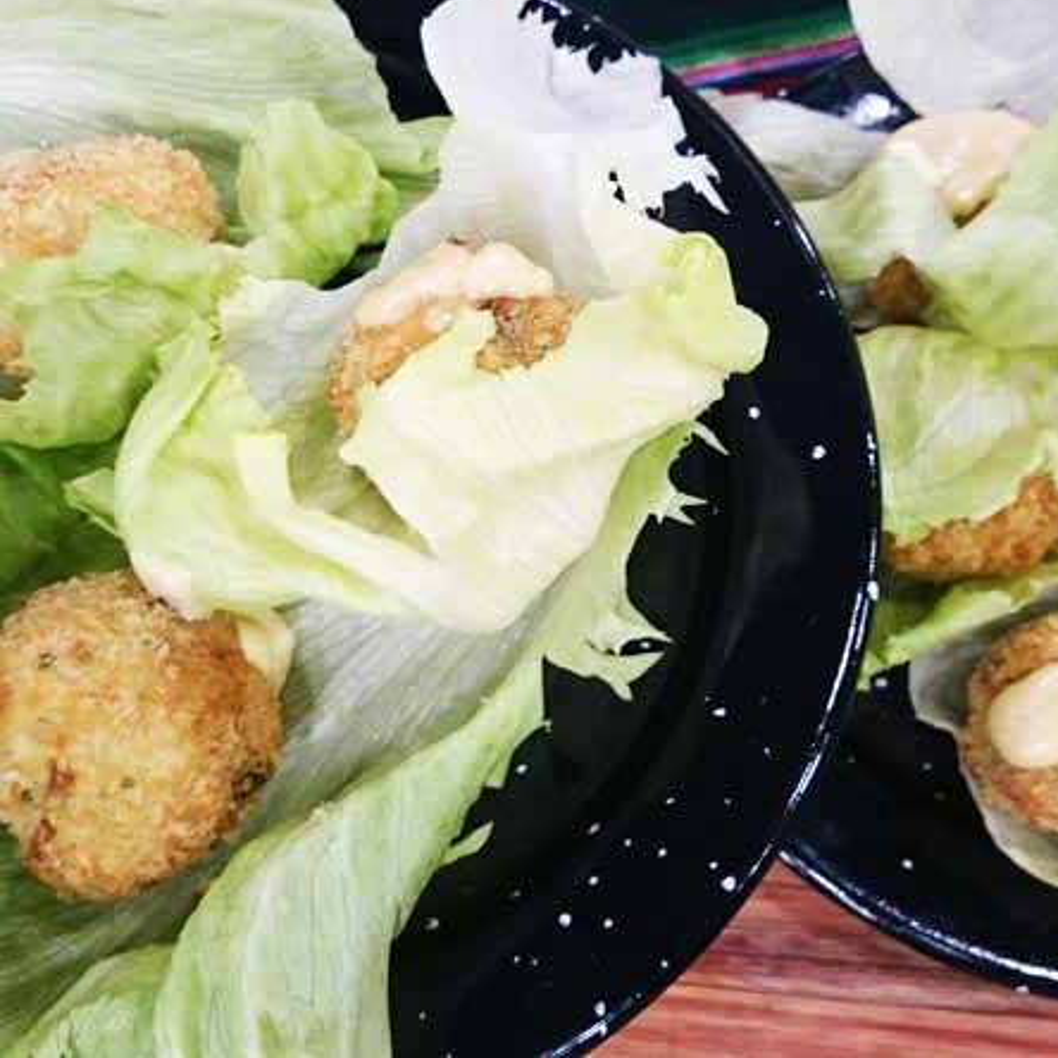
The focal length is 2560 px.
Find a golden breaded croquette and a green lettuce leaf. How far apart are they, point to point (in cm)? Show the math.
Golden breaded croquette: at (427, 325), depth ≈ 57.0 cm
Green lettuce leaf: at (415, 451), depth ≈ 52.7 cm
Gap in the image plane ≈ 2.8 cm
Depth gap = 57.0 - 52.7 = 4.3 cm
Total distance = √(gap in the image plane² + depth gap²) = √(2.8² + 4.3²) = 5.1 cm
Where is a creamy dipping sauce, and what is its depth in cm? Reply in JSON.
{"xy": [456, 282], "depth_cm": 57.5}
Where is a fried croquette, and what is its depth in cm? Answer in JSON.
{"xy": [437, 310], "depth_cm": 57.2}
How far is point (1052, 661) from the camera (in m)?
0.67
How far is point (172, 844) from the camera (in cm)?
55.9
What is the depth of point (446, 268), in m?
0.58
